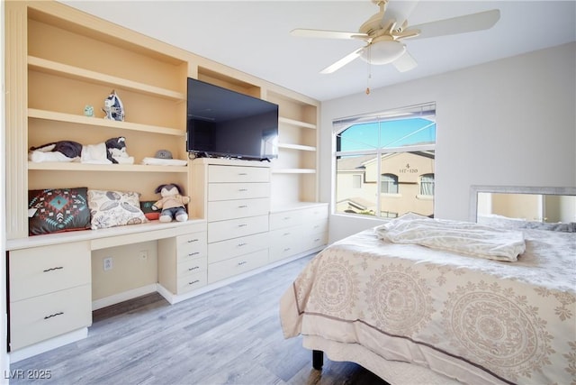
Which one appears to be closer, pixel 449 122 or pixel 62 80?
pixel 62 80

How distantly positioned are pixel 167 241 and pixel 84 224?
69cm

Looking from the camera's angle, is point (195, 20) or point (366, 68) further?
point (366, 68)

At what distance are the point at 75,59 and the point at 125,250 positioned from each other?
1750mm

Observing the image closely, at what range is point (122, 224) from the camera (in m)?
2.26

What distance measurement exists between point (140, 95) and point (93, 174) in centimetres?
91

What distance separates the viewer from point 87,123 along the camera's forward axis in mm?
2111

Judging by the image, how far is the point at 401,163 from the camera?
3.65 metres

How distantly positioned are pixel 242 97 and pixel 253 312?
2311 millimetres

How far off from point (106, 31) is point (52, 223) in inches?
63.8

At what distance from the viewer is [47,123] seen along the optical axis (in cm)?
209

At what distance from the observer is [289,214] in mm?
3551

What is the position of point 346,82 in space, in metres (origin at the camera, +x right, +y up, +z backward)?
(0.79, 1.47, -3.42)

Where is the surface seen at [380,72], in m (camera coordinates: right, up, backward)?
(1.12, 1.45, -3.09)

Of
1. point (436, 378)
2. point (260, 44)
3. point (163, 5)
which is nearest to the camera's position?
point (436, 378)

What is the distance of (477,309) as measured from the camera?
42.8 inches

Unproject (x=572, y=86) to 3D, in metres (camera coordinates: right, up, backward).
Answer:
(2.71, 1.01, -2.43)

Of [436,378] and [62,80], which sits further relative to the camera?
[62,80]

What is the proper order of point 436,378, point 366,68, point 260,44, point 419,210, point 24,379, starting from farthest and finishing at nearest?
point 419,210 → point 366,68 → point 260,44 → point 24,379 → point 436,378

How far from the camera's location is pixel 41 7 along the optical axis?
1859 mm

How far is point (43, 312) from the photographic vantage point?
5.72 feet

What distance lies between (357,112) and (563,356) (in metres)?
3.49

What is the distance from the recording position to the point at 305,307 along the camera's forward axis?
1.60 meters
